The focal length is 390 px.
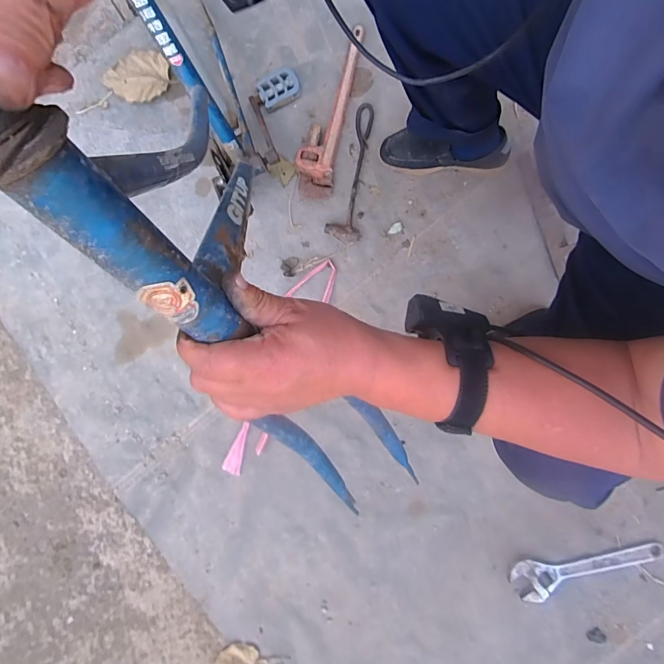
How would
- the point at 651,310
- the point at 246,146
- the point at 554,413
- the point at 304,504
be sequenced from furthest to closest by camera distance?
the point at 304,504, the point at 246,146, the point at 651,310, the point at 554,413

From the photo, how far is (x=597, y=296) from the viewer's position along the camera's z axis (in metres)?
0.38

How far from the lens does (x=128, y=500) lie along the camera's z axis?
86.3cm

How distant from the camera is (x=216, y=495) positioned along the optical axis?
0.85m

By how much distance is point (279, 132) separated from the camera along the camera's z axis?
815 millimetres

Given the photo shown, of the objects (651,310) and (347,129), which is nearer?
(651,310)

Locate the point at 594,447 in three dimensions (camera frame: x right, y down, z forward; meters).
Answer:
(0.185, 0.078, 0.275)

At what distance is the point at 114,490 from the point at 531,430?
854mm

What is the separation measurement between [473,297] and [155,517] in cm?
78.2

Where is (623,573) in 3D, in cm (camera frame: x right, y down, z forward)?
(55.4, 44.6, 76.5)

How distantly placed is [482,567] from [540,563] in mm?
112

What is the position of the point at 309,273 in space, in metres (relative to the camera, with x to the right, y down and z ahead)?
(-0.043, -0.130, 0.810)

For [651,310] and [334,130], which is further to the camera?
[334,130]

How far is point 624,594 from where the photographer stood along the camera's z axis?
78.1 centimetres

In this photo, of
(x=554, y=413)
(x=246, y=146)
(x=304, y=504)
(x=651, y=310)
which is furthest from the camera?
(x=304, y=504)

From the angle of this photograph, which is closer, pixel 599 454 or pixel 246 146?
pixel 599 454

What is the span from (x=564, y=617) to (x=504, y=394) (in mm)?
765

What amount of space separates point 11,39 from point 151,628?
39.84 inches

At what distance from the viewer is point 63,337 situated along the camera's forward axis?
2.995 feet

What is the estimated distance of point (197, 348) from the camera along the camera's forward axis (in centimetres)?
26.0

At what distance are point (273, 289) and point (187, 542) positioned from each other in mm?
534

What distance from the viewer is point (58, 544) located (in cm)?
87.0

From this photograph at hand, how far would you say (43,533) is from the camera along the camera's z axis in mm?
873
